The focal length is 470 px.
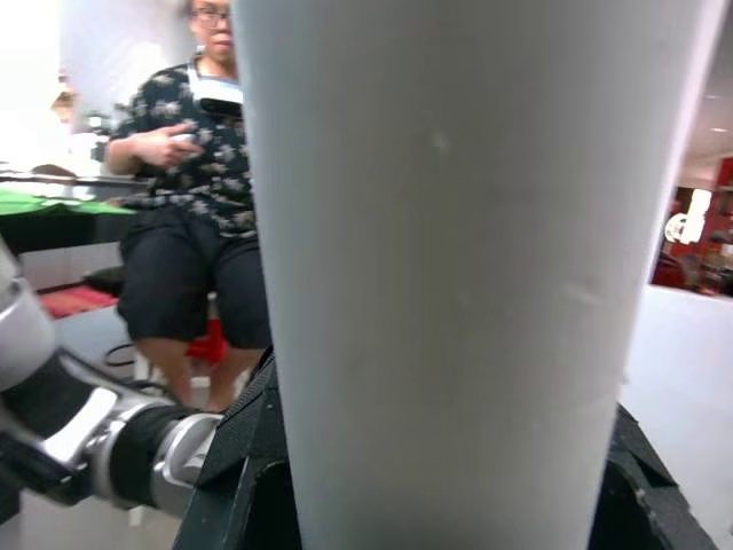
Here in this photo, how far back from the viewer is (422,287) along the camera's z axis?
0.176 feet

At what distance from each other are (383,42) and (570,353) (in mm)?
41

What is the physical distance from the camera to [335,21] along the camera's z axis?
49 millimetres

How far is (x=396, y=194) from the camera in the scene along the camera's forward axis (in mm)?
53

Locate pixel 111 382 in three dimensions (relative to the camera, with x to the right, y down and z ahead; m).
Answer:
(-0.172, 0.075, 0.315)

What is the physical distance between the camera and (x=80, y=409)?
0.292 meters

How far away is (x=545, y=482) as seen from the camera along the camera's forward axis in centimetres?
6.2

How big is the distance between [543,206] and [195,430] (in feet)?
0.964

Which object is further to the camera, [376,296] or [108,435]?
[108,435]

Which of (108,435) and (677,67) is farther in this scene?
(108,435)

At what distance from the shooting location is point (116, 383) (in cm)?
31.8

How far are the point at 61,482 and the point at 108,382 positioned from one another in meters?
0.064

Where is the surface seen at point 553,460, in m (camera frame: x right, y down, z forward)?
(0.024, 0.024, 0.060)

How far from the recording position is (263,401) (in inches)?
3.00

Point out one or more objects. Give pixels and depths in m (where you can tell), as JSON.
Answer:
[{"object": "leg", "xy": [458, 265], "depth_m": 0.053}, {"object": "seated person", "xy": [189, 149]}]

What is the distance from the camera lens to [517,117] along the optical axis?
50 mm
